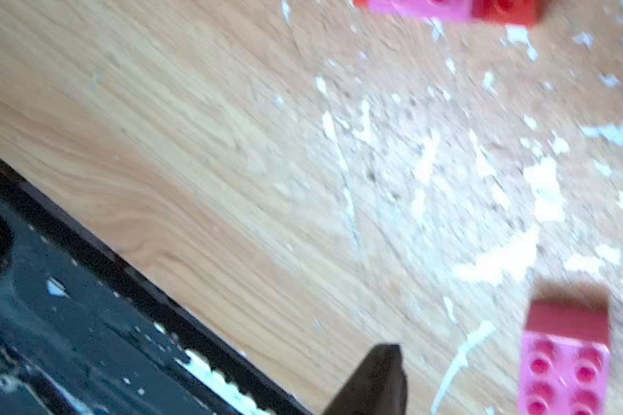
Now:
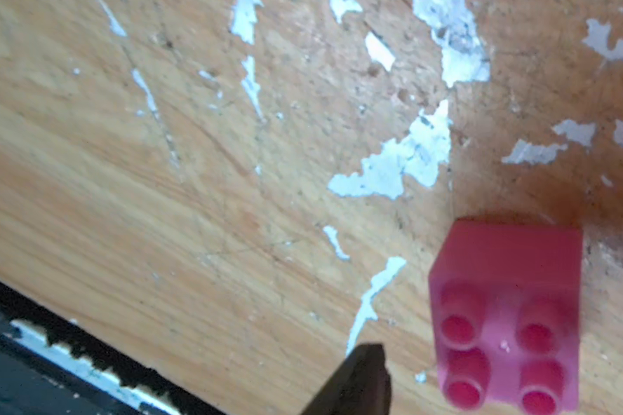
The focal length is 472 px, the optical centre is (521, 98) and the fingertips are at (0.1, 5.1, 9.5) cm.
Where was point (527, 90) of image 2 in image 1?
[583, 227]
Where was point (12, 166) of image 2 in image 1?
[240, 240]
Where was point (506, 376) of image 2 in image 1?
[562, 402]
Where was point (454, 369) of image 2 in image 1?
[532, 392]
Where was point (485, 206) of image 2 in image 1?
[551, 294]
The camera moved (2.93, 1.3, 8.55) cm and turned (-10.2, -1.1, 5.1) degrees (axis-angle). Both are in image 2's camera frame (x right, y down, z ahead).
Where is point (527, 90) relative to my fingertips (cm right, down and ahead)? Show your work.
Match in image 1: (583, 227)
Lens distortion: small
Without the rotation = (583, 227) rotated by (10.2, 1.1, -5.1) degrees = (597, 134)
Shift in x = 597 - 527 = 70 px
Pixels from centre = 597 - 521 = 76 px
Depth = (focal length * move right - pixels from centre * move ahead) / shift = (472 * 2.93 - 76 * 8.55) / 70 = (1382.96 - 649.8) / 70 = 733.16 / 70 = 10.5 cm
Right of the camera = (x - centre x) * depth / focal length = (527 - 521) * 10.5 / 472 = 0.1 cm
Down from the camera = (y - centre y) * depth / focal length = (90 - 98) * 10.5 / 472 = -0.2 cm
Offset = (right, down, depth) - fingertips = (0.1, -0.2, 10.5) - (0.1, 5.1, 9.5) = (0.0, -5.3, 1.0) cm
Would the fingertips close on that exact spot? no
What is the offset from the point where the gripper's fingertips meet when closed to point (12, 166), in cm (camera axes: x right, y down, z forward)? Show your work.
Match in image 1: (240, 240)
Lens distortion: small
Without the rotation = (240, 240) rotated by (10.2, 1.1, -5.1) degrees = (272, 174)
Shift in x = 272 - 12 = 260 px
Pixels from centre = 272 - 521 = -249 px
Depth = (focal length * move right - pixels from centre * move ahead) / shift = (472 * 2.93 - (-249) * 8.55) / 260 = (1382.96 - (-2128.95)) / 260 = 3511.91 / 260 = 13.5 cm
Right of the camera = (x - centre x) * depth / focal length = (12 - 521) * 13.5 / 472 = -14.6 cm
Down from the camera = (y - centre y) * depth / focal length = (166 - 98) * 13.5 / 472 = 1.9 cm
Offset = (right, down, depth) - fingertips = (-14.6, 1.9, 13.5) - (0.1, 5.1, 9.5) = (-14.7, -3.2, 4.0) cm
Would the fingertips close on that exact spot? no
